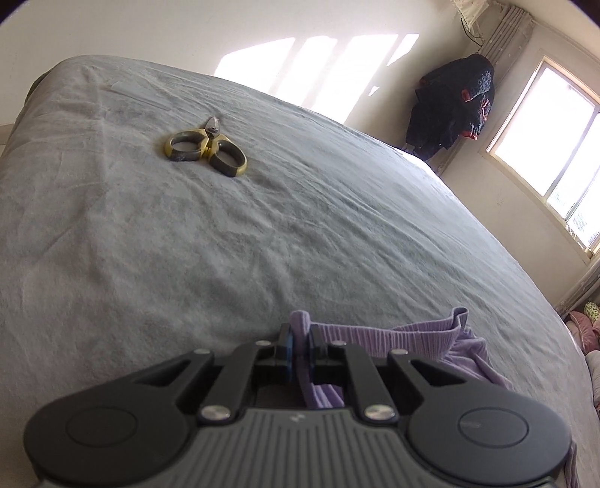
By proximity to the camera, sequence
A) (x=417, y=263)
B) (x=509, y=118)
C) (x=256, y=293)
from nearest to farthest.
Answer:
(x=256, y=293), (x=417, y=263), (x=509, y=118)

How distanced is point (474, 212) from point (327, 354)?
2583mm

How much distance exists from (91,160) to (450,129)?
2.36m

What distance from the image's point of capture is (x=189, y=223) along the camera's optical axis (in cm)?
18.6

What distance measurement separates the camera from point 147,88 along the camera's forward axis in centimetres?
34.2

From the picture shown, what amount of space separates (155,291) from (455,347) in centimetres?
23.4

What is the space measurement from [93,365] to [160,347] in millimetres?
33

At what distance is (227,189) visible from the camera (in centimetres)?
24.3

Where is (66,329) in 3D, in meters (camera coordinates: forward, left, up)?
(0.089, 0.101, -0.028)

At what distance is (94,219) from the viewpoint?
137 mm

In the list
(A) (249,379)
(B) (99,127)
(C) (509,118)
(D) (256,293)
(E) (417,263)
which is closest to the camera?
(A) (249,379)

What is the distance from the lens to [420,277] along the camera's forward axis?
310mm

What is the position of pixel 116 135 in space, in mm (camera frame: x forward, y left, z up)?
(217, 182, 129)

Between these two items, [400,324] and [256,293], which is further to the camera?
[400,324]

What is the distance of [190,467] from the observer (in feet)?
0.14

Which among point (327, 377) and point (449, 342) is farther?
point (449, 342)

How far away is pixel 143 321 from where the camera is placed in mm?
115

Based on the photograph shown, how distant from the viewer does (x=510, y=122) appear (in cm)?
176.1

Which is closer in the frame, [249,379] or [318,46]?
[249,379]

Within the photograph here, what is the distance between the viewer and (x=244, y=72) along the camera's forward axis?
45.73 inches

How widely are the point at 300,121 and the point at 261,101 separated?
108mm

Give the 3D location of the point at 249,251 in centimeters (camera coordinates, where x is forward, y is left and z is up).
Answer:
(19.3, 3.4, 0.9)

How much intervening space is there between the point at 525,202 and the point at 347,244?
245.9 centimetres
